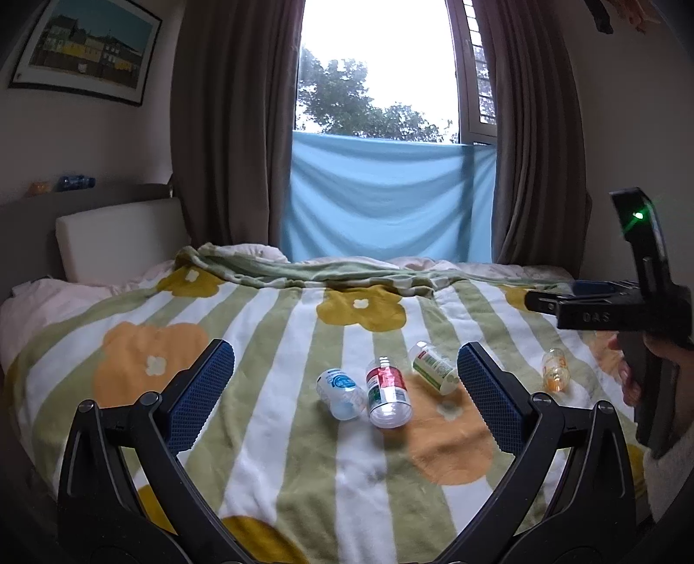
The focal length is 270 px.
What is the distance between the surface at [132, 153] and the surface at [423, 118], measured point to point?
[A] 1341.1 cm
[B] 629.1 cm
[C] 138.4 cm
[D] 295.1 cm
C
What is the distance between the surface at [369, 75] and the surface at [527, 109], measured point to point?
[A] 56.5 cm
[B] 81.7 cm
B
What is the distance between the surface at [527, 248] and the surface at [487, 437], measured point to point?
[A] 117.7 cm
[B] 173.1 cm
A
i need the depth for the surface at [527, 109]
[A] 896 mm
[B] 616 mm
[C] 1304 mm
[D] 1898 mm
A
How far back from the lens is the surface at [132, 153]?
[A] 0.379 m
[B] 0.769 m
B
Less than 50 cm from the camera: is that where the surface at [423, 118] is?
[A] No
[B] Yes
A
